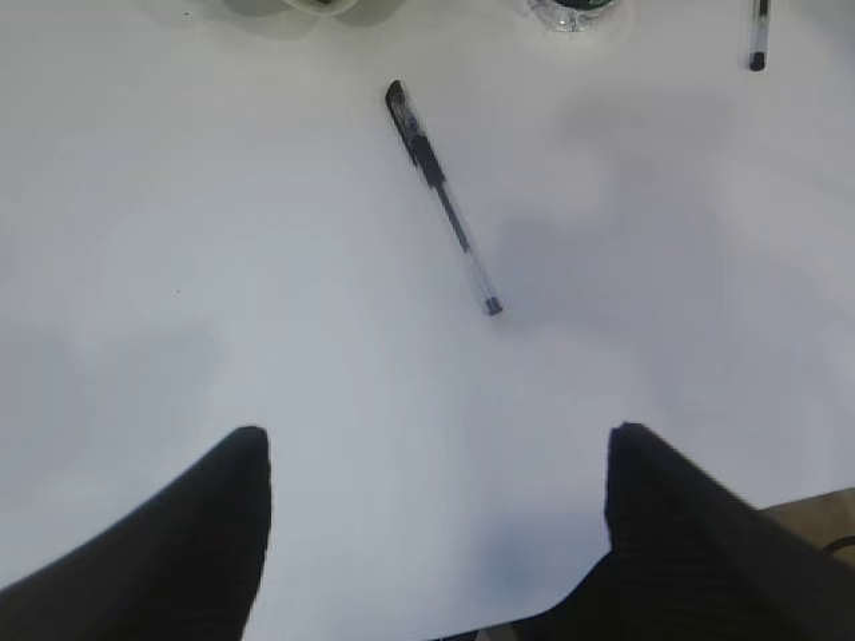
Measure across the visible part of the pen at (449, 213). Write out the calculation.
True size ~ 14.8 cm
Opposite edges: (390, 87), (497, 313)
Size in the image = sqrt((497 - 390)**2 + (313 - 87)**2) = 250 px
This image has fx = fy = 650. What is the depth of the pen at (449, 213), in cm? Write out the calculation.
Depth = focal length * true size / size in the image = 650 * 14.8 / 250 = 38.5 cm
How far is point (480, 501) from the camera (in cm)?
34.9
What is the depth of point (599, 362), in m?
0.37
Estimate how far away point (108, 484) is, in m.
0.34
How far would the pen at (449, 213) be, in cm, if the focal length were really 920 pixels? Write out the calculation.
Depth = focal length * true size / size in the image = 920 * 14.8 / 250 = 54.5 cm
